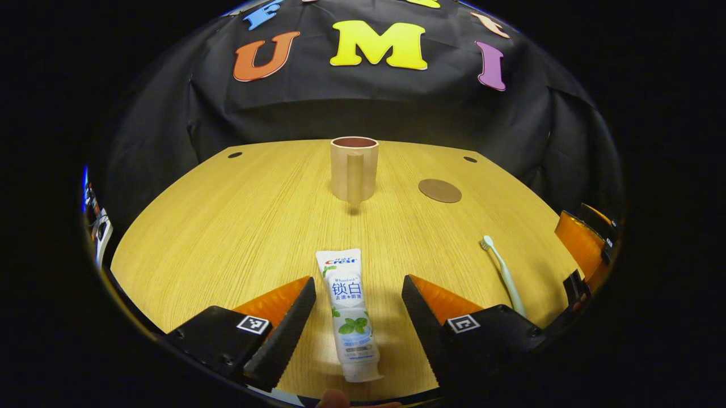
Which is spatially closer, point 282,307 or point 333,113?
point 282,307

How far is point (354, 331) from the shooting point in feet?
0.387

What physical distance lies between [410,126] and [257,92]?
23.19 inches

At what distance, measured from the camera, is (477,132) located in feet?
1.853

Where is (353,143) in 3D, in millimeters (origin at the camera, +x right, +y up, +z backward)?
(-14, 125, -292)

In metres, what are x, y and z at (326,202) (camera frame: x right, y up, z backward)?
(-0.056, 0.011, -0.293)

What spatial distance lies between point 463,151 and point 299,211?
0.662 meters

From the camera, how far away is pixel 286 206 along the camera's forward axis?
0.903 ft

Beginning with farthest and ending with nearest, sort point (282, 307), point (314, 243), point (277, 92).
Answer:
point (277, 92), point (314, 243), point (282, 307)

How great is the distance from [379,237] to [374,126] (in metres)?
0.494

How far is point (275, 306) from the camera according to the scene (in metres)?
0.093

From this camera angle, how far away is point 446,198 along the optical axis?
12.66 inches

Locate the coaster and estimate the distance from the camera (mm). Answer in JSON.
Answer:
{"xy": [439, 190], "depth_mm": 343}

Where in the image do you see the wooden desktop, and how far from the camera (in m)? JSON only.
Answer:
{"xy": [227, 226], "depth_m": 0.223}

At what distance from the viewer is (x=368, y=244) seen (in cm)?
22.5

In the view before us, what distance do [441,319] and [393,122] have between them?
63.4 cm

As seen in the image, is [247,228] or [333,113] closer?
[247,228]

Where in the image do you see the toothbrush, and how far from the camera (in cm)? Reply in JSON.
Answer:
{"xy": [503, 272], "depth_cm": 17.1}

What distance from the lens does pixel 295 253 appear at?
0.204 metres

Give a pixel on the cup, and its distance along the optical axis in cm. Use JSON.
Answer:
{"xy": [354, 169], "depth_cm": 24.4}

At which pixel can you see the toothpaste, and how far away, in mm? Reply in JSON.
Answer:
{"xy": [350, 313], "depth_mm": 132}

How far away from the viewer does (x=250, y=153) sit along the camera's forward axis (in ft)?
1.593
